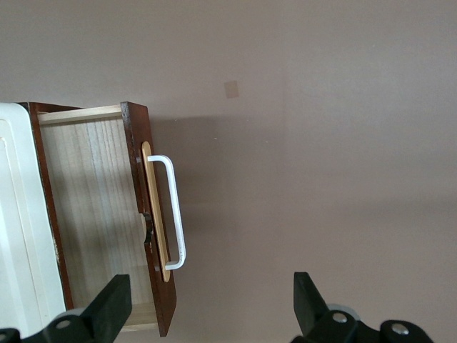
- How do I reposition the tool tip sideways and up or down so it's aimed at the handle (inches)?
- 2.8 inches to the left and 4.6 inches down
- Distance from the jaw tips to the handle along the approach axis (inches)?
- About 8.9 inches
